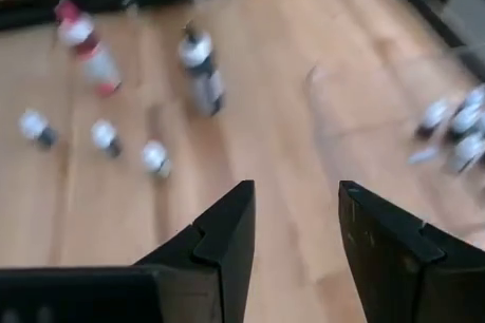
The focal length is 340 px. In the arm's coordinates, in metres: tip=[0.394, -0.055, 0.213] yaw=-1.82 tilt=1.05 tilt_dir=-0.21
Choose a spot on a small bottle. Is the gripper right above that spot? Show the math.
Small bottle: at (37, 132)
Where the gripper would land: below the picture
Error right in the picture ~ -0.277 m
Error up in the picture ~ 0.182 m
Picture right, in the arm's axes = (cos(yaw), sin(yaw)) = (cos(-1.82), sin(-1.82)) = (-0.247, -0.969)
Picture up, in the arm's axes = (-sin(yaw), cos(yaw)) = (0.969, -0.247)
Move = error right * picture right + error up * picture up = -0.277 * (-0.247, -0.969) + 0.182 * (0.969, -0.247) = (0.245, 0.223) m
Target = tip + move = (0.394, -0.055) + (0.245, 0.223) = (0.639, 0.168) m
Distance to move = sqrt(0.245**2 + 0.223**2) = 0.331 m
Lined up (within 0.02 m)? 0.331 >= 0.02, so no
